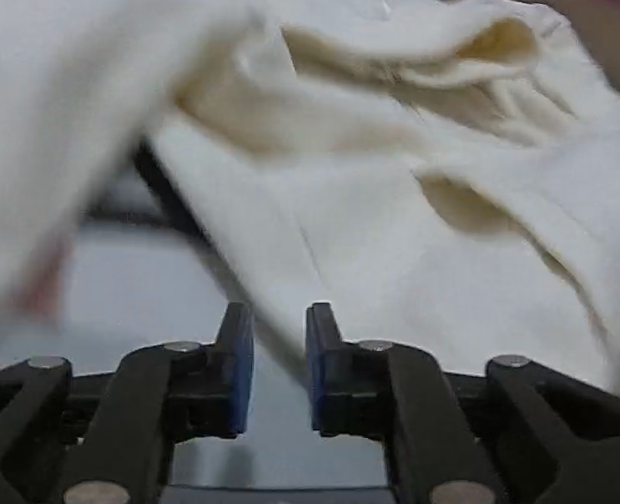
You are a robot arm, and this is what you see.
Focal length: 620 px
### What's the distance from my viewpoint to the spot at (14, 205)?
roughly 0.207 meters

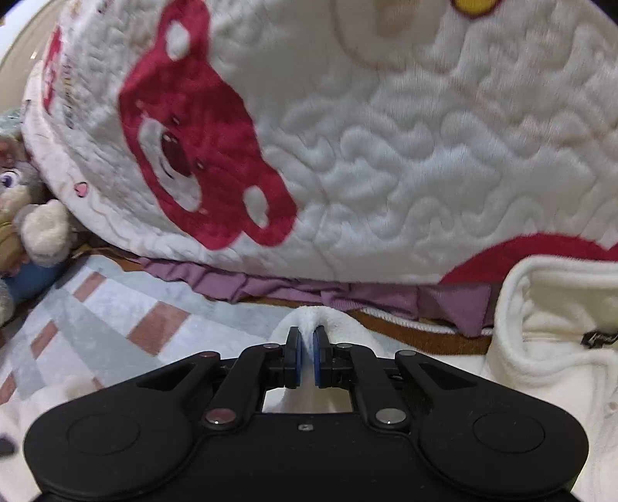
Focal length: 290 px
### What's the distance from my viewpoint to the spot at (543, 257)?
roughly 0.137 meters

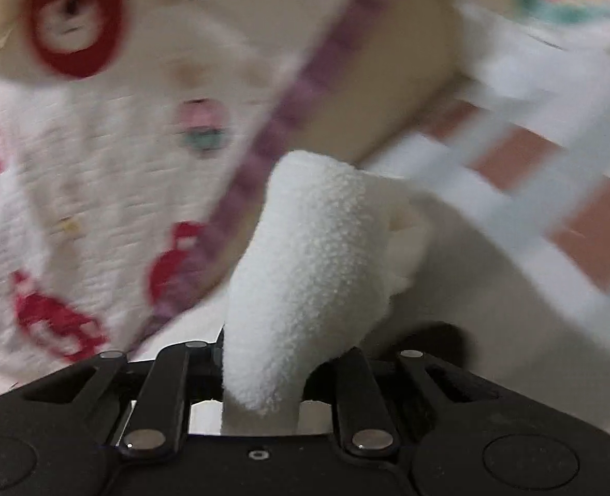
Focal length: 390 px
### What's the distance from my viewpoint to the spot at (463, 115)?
roughly 0.403 meters

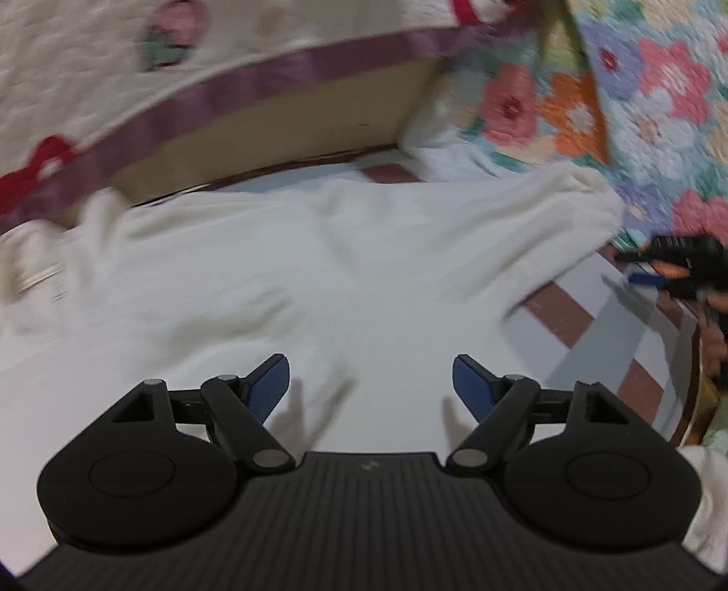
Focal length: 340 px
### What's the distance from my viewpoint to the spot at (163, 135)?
roughly 0.283 meters

